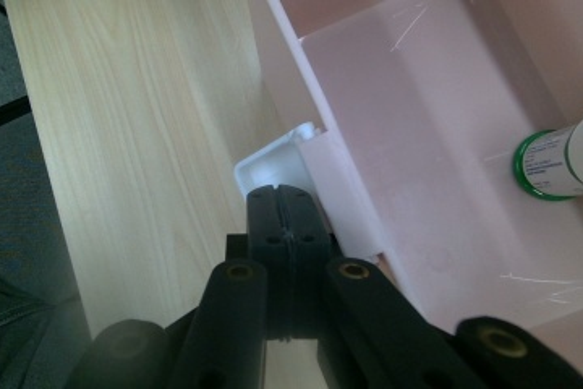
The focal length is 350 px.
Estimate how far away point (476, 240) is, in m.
0.20
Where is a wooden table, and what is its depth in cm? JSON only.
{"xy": [128, 146], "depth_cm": 22.8}
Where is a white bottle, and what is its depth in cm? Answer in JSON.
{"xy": [556, 162], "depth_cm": 17.4}
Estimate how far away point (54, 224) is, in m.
0.32
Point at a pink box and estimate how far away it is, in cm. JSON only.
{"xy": [389, 128], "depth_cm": 20.7}
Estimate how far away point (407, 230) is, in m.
0.20
